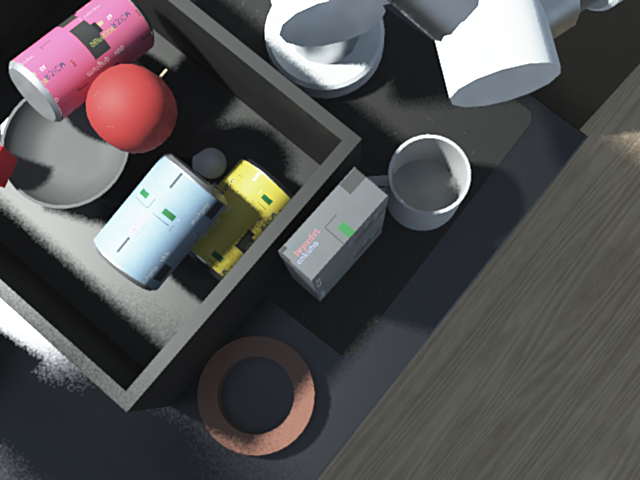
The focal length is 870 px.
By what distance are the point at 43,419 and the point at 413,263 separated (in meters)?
0.408

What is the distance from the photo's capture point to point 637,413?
177.1 centimetres

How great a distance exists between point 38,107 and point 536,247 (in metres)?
1.271

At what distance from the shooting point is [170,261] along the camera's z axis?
0.784 metres

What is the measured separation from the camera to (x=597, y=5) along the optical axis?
2.579 ft

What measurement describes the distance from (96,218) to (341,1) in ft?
1.184

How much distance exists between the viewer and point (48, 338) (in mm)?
722

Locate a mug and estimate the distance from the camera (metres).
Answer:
(425, 182), 0.901 metres

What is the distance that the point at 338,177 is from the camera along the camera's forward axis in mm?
776

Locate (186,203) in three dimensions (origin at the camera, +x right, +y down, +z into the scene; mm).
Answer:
(-118, -32, 767)

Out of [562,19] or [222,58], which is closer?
[562,19]

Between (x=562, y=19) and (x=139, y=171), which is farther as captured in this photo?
(x=139, y=171)

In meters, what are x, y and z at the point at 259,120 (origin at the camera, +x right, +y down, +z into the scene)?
(-0.064, -0.127, 0.919)

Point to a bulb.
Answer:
(207, 163)

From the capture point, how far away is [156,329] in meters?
0.887

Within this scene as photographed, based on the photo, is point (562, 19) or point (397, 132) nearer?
point (562, 19)

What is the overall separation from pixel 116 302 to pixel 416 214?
0.322 metres

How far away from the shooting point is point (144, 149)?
76.9 centimetres

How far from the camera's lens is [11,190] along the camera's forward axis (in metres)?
0.916
